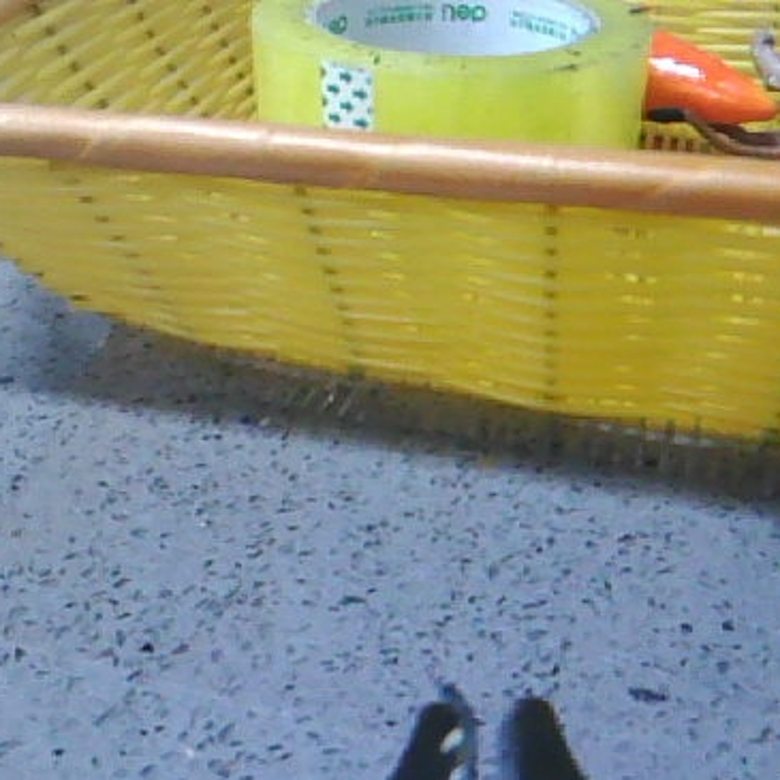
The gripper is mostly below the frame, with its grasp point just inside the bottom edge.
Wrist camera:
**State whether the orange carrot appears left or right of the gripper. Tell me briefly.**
From what I can see, right.

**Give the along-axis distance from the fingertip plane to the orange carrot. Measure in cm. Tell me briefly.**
Around 26.4 cm forward.

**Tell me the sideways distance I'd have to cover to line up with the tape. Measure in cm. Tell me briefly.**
0.1 cm left.

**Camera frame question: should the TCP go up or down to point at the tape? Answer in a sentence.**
It has to go up to point at the tape.

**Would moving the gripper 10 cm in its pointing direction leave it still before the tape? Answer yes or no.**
Yes.

